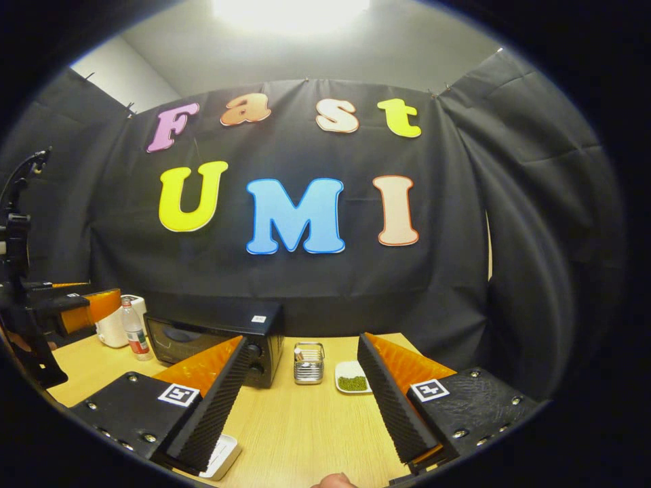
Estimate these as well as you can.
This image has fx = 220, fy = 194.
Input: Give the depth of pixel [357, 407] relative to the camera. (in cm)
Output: Roughly 32.8 centimeters from the viewpoint.
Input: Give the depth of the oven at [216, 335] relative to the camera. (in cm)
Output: Roughly 37.9 centimeters from the viewpoint.
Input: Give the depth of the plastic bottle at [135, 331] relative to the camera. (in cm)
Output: Roughly 37.3 centimeters from the viewpoint.
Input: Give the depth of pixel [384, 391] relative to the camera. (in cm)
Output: Roughly 8.2 centimeters from the viewpoint.
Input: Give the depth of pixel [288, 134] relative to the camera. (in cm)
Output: Roughly 76.4 centimeters from the viewpoint.
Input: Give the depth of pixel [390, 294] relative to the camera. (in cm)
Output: Roughly 75.1 centimeters from the viewpoint.
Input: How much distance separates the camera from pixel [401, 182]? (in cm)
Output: Pixel [401, 182] sits about 78.2 centimeters away.
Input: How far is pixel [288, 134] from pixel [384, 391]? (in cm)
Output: roughly 91.1 centimeters
